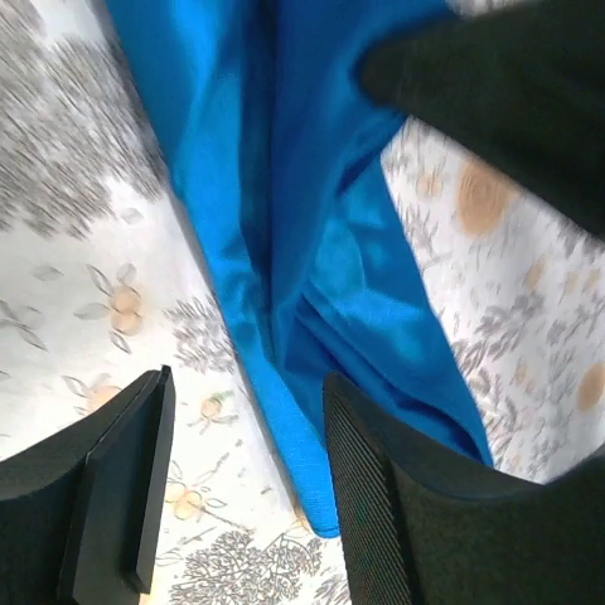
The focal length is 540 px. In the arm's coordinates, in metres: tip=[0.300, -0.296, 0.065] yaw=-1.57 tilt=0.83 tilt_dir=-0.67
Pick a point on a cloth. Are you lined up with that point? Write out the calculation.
Cloth: at (274, 132)
Going straight down, the gripper lands at: (158, 327)
Gap right in the image ≈ 0.037 m
Gap up in the image ≈ 0.067 m
Image right, in the arm's axes = (cos(yaw), sin(yaw)) = (cos(-1.57), sin(-1.57)) = (0.001, -1.000)
Image up, in the arm's axes = (-sin(yaw), cos(yaw)) = (1.000, 0.001)
Move = gap right × image right + gap up × image up = 0.037 × (0.001, -1.000) + 0.067 × (1.000, 0.001) = (0.067, -0.037) m
Goal = tip + move = (0.300, -0.296) + (0.067, -0.037) = (0.367, -0.333) m
Length of the move = √(0.067² + (-0.037)²) = 0.077 m
Lined up (within 0.02 m)? 0.077 ≥ 0.02, so no
